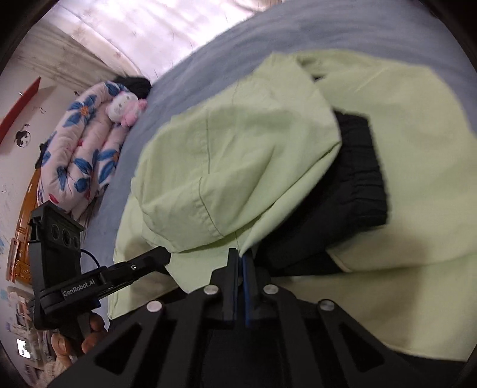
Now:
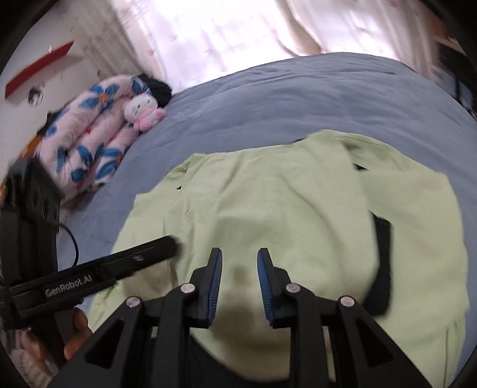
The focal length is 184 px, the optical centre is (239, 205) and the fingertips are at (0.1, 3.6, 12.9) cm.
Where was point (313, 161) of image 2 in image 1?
[267, 82]
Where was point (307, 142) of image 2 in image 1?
[261, 69]
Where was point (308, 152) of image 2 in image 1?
[261, 76]
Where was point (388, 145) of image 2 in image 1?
[350, 50]
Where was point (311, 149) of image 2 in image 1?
[264, 73]
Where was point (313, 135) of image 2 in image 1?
[265, 61]
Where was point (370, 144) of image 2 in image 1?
[328, 53]
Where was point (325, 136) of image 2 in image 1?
[276, 57]
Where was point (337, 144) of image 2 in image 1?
[288, 60]
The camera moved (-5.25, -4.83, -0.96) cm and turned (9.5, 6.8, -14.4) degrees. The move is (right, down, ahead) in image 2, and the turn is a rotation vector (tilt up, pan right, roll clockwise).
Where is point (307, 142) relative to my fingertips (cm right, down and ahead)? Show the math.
In image 1: (261, 69)
Lens distortion: too large to triangulate
Depth ≈ 23.6 cm
Right of the camera ≈ 9.6 cm
Down from the camera ≈ -9.0 cm
From the fingertips = (right, down, depth) - fingertips = (9.6, -9.0, 23.6) - (0.1, 3.6, 12.9) = (9.5, -12.6, 10.7) cm
If I closed now, would that point be between the fingertips? no
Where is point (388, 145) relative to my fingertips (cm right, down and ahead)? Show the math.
In image 1: (350, 50)
Lens distortion: too large to triangulate
Depth ≈ 19.8 cm
Right of the camera ≈ 22.5 cm
Down from the camera ≈ -9.1 cm
From the fingertips = (right, down, depth) - fingertips = (22.5, -9.1, 19.8) - (0.1, 3.6, 12.9) = (22.4, -12.7, 6.9) cm
If I closed now, would that point be between the fingertips? no
